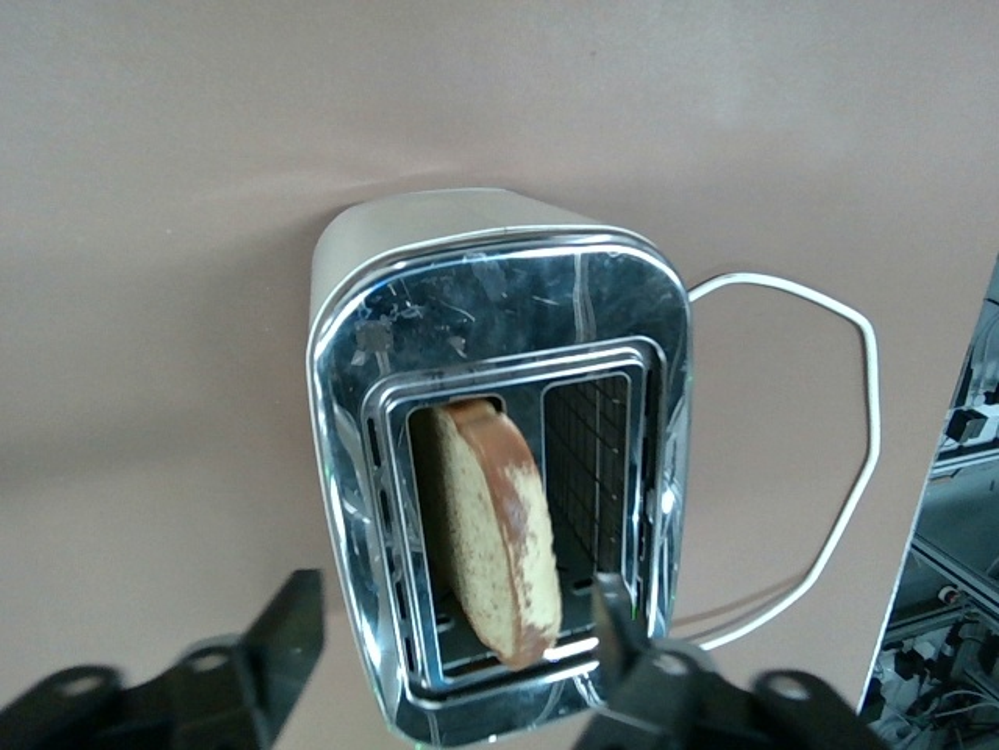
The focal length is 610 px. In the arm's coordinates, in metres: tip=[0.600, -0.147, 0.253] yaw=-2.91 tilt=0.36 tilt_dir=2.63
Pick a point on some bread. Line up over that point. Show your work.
Bread: at (497, 533)
Where the gripper would land: (420, 468)
Error right in the picture ≈ 0.022 m
Error up in the picture ≈ -0.014 m
Picture right, in the arm's axes = (cos(yaw), sin(yaw)) = (cos(-2.91), sin(-2.91)) = (-0.973, -0.230)
Picture up, in the arm's axes = (-sin(yaw), cos(yaw)) = (0.230, -0.973)
Move = error right × picture right + error up × picture up = 0.022 × (-0.973, -0.230) + (-0.014) × (0.230, -0.973) = (-0.025, 0.009) m
Target = tip + move = (0.600, -0.147) + (-0.025, 0.009) = (0.575, -0.138) m
Length of the move = √((-0.025)² + 0.009²) = 0.027 m
Already lined up (within 0.02 m)? 0.027 ≥ 0.02, so no
